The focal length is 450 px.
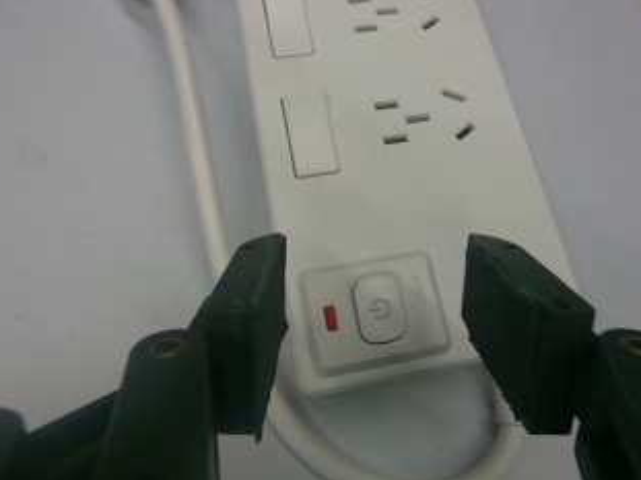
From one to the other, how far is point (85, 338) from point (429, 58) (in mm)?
145

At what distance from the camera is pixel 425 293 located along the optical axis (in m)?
0.12

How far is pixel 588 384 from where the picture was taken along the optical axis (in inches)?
2.62

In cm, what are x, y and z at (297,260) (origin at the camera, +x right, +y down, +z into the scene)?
(-0.6, 0.6, 12.7)

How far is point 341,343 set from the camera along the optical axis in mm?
119

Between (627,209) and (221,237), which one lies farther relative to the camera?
(627,209)

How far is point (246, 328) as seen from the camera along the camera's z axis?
0.07 m

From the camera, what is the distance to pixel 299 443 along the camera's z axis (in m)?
0.13

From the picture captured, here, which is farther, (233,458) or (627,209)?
(627,209)

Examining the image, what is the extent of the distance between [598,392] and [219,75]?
6.37 inches

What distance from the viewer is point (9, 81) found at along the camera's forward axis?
17.1 cm

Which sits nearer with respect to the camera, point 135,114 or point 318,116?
point 318,116

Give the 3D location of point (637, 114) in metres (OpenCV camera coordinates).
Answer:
(0.129, -0.051, 0.177)

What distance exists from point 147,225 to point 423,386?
0.11 m

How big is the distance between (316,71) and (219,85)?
0.05 meters

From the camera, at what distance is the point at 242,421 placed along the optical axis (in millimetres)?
72

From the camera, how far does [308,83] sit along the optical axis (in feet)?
0.48

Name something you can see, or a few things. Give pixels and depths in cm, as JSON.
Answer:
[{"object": "power strip", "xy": [394, 128], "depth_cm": 14.2}, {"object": "power button", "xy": [380, 307], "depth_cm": 12.2}]
